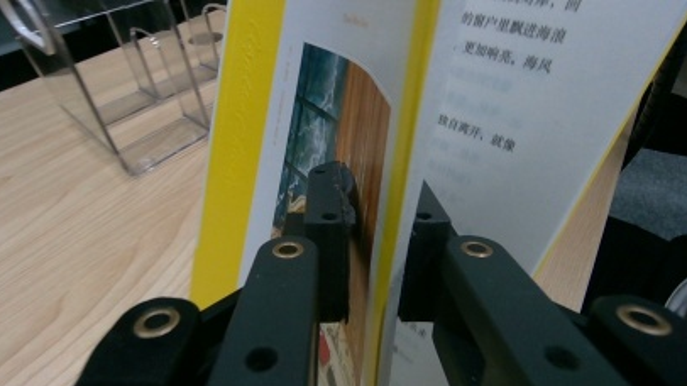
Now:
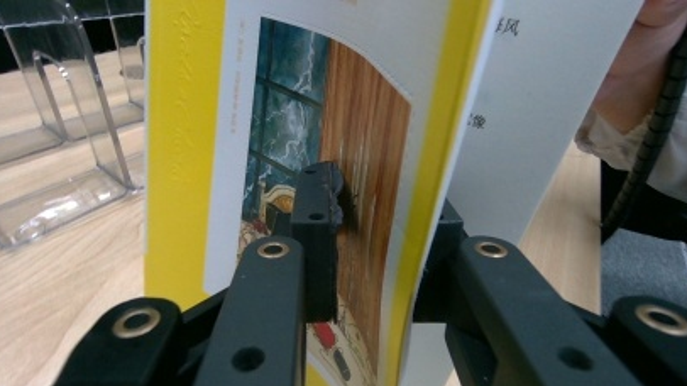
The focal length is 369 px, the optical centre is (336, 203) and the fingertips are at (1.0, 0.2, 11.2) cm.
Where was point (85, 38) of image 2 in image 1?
[170, 11]
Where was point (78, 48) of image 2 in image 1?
[166, 20]
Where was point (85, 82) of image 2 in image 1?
[173, 48]
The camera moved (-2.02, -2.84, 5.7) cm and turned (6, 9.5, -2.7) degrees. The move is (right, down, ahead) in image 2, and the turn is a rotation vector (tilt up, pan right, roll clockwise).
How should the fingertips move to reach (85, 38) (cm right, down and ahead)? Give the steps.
In image 1: (170, 11)
Lens distortion: small
Without the rotation = (170, 11) rotated by (-6, -9.5, 2.7) degrees = (110, 34)
Disparity in x = 110 − 85 = 25 px
Pixels from centre = 110 − 336 = -226 px
Depth = (focal length × move right − pixels from centre × move ahead) ÷ disparity = (369 × (-2.02) − (-226) × 5.7) ÷ 25 = (-745.38 − (-1288.2)) ÷ 25 = 542.82 ÷ 25 = 21.7 cm
Right of the camera ≈ -15.0 cm
Down from the camera ≈ -9.9 cm
From the fingertips = (right, down, depth) − fingertips = (-15.0, -9.9, 21.7) − (1.0, 0.2, 11.2) = (-16.0, -10.1, 10.5) cm
If I closed now, would that point be between the fingertips? no
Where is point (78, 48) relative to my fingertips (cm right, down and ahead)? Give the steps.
In image 1: (166, 20)
Lens distortion: small
Without the rotation = (166, 20) rotated by (-6, -9.5, 2.7) degrees = (104, 42)
Disparity in x = 104 − 78 = 26 px
Pixels from centre = 104 − 336 = -232 px
Depth = (focal length × move right − pixels from centre × move ahead) ÷ disparity = (369 × (-2.02) − (-232) × 5.7) ÷ 26 = (-745.38 − (-1322.4)) ÷ 26 = 577.02 ÷ 26 = 22.2 cm
Right of the camera ≈ -15.8 cm
Down from the camera ≈ -9.4 cm
From the fingertips = (right, down, depth) − fingertips = (-15.8, -9.4, 22.2) − (1.0, 0.2, 11.2) = (-16.8, -9.6, 11.0) cm
If I closed now, would that point be between the fingertips? no
